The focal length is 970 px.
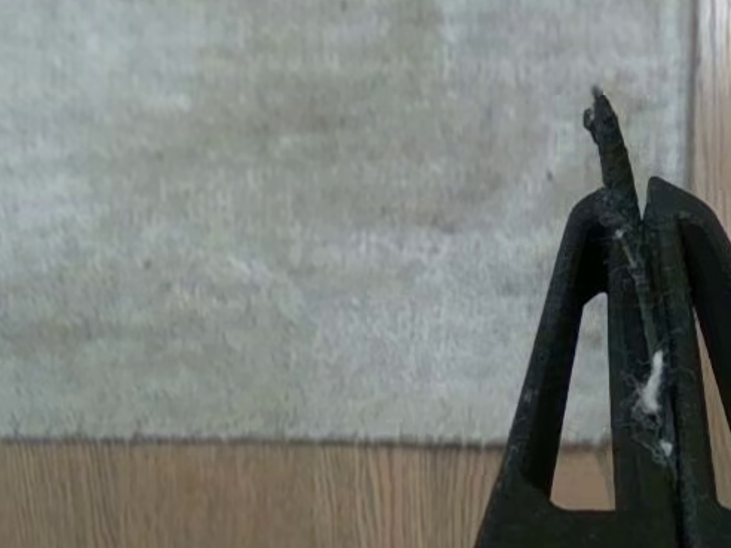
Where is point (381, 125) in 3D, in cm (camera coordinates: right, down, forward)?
(1.1, -9.3, 61.3)

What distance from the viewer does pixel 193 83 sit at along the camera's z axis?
64.0 centimetres

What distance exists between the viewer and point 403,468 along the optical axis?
621 millimetres

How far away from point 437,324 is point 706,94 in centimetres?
22.3

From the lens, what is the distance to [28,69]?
664 mm

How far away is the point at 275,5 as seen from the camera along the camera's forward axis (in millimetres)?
628

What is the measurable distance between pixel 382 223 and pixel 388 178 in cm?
2.8

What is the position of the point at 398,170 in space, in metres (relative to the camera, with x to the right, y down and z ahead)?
(0.022, -0.065, 0.611)

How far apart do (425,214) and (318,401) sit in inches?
5.31

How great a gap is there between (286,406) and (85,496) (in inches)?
5.79

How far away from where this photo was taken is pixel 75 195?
2.160 ft

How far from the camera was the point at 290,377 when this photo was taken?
62.7 centimetres

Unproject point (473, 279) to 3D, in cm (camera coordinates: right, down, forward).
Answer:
(6.7, 0.3, 59.8)

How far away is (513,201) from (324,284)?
0.129 meters

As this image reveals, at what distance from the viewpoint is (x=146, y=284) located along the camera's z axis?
2.126 feet

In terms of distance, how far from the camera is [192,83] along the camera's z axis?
2.100 ft

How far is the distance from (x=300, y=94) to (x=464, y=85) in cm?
10.3

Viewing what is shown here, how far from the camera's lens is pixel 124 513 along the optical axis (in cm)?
66.2
